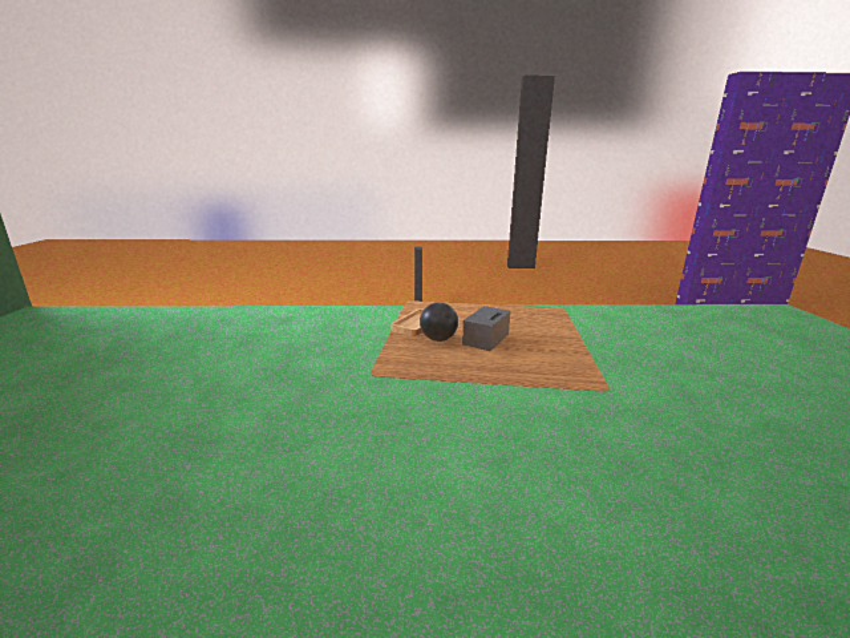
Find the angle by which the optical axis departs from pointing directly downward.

Around 69 degrees

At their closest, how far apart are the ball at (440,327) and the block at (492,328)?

Around 0.011 metres

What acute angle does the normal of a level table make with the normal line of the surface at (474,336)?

Around 90 degrees

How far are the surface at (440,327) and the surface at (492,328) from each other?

Around 0.089 metres

